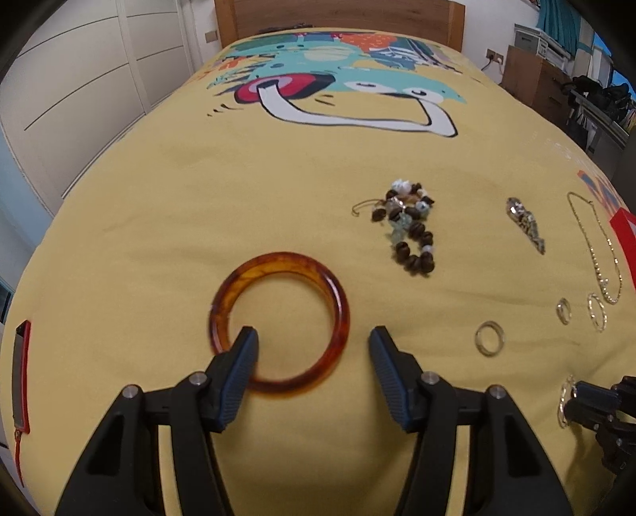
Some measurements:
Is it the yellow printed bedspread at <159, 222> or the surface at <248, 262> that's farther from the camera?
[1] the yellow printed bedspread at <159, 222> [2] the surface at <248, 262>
1
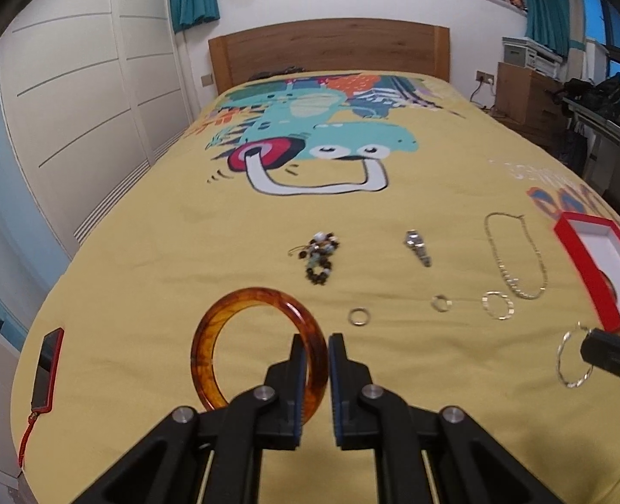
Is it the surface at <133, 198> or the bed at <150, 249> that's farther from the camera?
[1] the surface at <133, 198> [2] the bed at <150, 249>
1
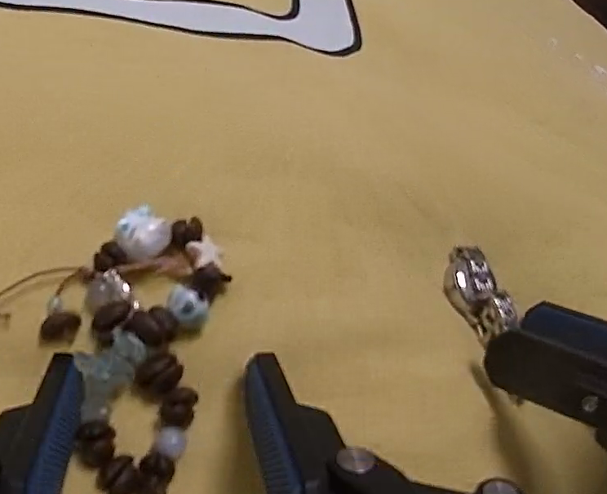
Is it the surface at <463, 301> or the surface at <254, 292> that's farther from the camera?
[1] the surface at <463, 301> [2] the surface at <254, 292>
1
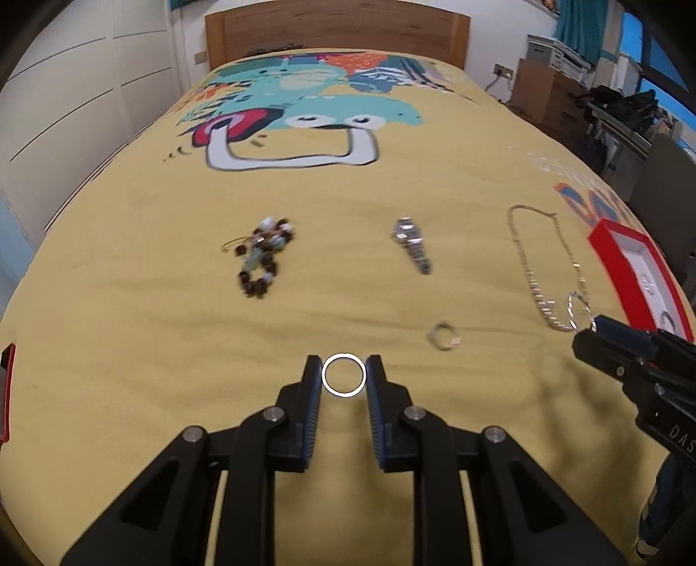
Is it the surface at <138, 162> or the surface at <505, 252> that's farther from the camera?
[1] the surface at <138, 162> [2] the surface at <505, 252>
1
